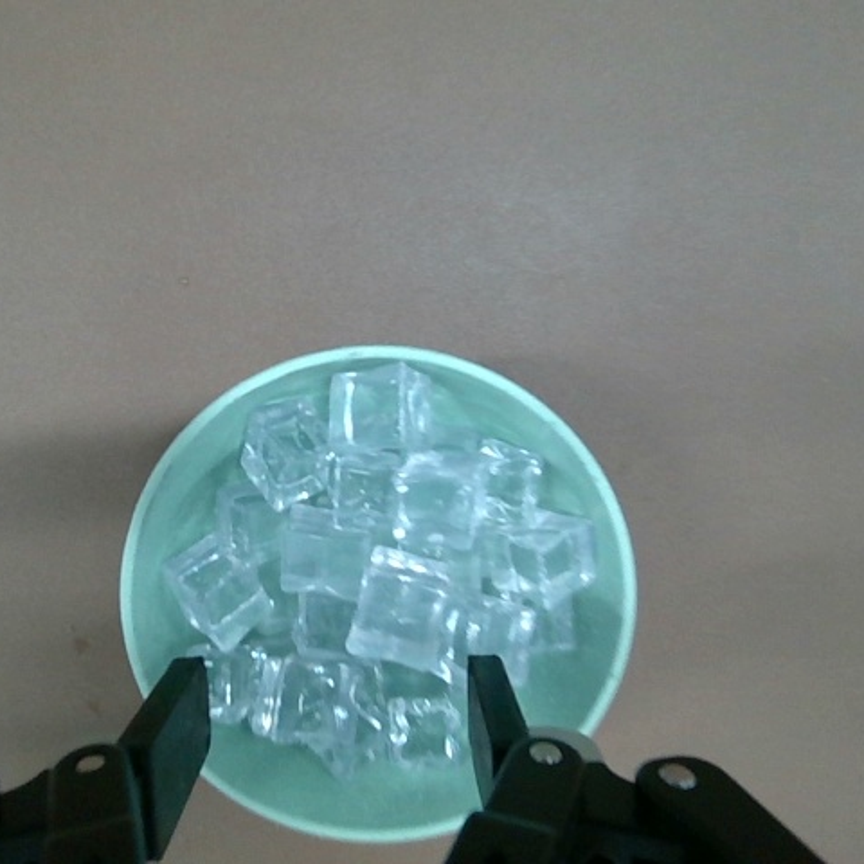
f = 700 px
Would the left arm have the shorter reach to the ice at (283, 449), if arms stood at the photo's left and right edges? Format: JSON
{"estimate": "yes"}

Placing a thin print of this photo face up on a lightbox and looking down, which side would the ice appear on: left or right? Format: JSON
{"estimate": "left"}

